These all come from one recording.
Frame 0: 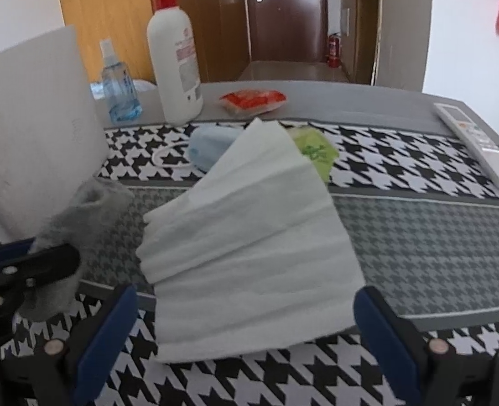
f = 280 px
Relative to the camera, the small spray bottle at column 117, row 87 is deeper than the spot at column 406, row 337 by 26.8 cm.
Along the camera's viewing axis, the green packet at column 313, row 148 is 15.6 cm out.
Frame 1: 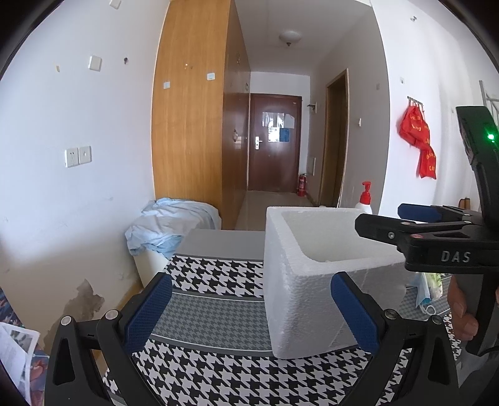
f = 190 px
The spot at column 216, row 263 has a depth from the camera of 42.5 cm.
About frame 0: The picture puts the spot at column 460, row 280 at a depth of 14.2 cm.
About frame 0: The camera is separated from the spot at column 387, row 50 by 141.0 cm.
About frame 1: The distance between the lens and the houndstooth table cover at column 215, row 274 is 39.0 cm.
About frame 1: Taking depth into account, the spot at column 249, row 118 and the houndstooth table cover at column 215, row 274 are 368.3 cm apart.
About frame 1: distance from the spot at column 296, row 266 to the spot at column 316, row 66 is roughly 378.7 cm
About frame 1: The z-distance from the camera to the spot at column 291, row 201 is 341.7 cm.
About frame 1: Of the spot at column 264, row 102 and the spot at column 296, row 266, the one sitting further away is the spot at column 264, row 102.
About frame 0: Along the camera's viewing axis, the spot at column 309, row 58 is 332.1 cm out.
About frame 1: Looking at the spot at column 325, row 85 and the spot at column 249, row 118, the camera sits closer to the spot at column 325, row 85.
